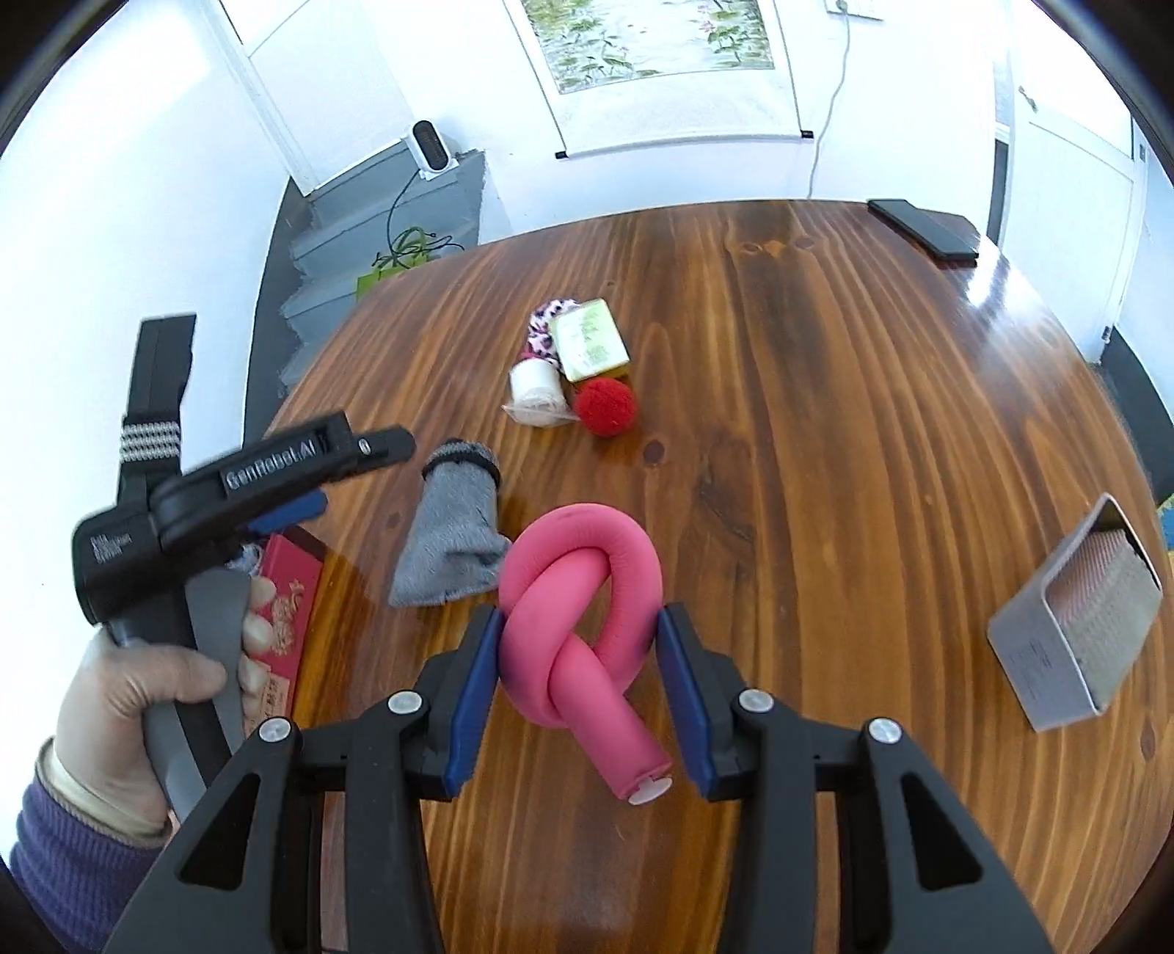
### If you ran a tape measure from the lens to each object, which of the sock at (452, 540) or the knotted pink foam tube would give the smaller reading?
The knotted pink foam tube.

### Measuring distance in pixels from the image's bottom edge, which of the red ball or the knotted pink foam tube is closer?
The knotted pink foam tube.

